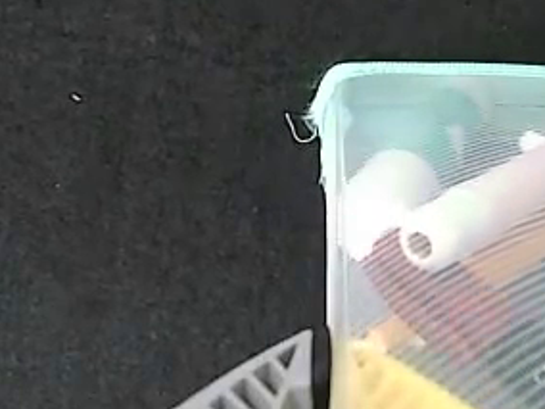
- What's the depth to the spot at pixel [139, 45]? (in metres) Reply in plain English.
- About 0.240 m.
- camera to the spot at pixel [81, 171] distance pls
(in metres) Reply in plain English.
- Close to 0.247 m.
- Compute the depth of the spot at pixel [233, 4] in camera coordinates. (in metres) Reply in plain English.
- Maybe 0.236 m.
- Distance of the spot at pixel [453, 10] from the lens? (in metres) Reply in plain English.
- The depth is 0.231 m.
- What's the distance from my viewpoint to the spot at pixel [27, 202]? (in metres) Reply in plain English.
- Around 0.250 m.
